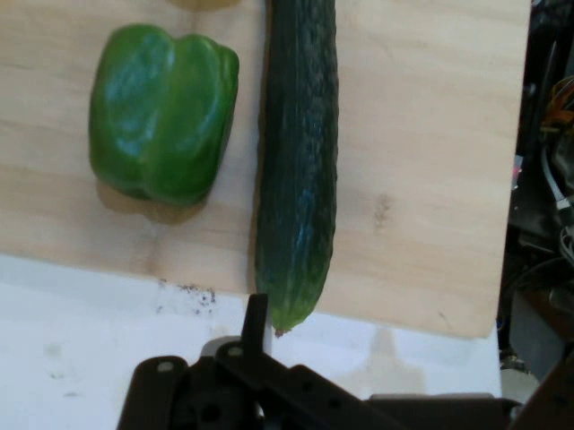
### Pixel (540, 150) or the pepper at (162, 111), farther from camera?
Looks like pixel (540, 150).

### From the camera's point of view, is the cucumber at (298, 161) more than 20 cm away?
Yes.

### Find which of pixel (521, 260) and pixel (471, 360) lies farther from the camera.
Pixel (521, 260), by depth.

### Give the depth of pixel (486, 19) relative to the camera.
Approximately 32.3 cm.

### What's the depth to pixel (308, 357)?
Around 29.9 cm.

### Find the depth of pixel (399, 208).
Maybe 29.7 cm.

